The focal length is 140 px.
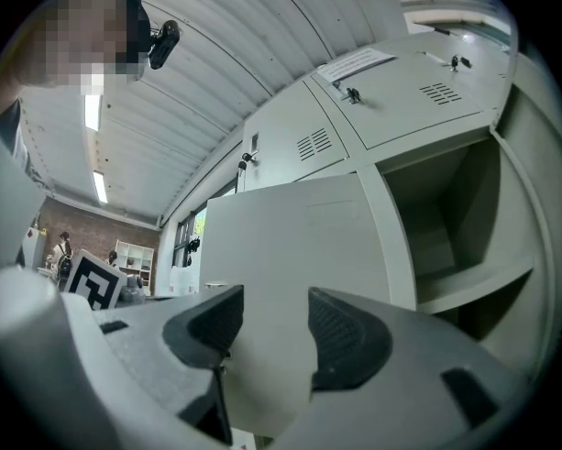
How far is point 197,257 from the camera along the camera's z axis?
2.094 meters

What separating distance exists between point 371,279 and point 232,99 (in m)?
1.818

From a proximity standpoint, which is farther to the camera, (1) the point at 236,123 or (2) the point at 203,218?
(2) the point at 203,218

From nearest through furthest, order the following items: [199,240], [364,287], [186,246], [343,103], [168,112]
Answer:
[364,287]
[343,103]
[168,112]
[199,240]
[186,246]

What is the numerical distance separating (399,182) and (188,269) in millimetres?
1617

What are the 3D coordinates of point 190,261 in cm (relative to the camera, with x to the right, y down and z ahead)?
(-168.2, 69.5, 226.1)

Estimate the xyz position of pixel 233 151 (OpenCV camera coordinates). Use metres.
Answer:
(-0.581, -0.902, 1.525)

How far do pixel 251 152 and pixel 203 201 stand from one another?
2409mm

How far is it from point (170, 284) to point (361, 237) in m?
1.631

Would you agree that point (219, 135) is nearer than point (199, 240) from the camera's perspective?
Yes

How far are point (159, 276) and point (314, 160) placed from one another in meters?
4.040

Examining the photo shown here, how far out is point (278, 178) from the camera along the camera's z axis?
0.290 meters

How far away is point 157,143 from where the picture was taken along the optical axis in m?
1.322

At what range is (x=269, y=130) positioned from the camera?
369 millimetres

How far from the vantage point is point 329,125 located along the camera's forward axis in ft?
0.789

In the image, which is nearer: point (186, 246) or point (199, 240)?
point (199, 240)

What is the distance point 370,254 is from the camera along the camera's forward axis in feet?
0.507

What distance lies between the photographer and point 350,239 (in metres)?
0.173

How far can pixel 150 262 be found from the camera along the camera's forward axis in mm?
2817

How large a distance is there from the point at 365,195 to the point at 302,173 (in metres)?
0.124

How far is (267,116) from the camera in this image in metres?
0.405

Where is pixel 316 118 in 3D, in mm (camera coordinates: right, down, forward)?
(84, -242, 265)

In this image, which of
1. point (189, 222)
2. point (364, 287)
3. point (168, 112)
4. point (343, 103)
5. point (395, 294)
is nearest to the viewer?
point (395, 294)
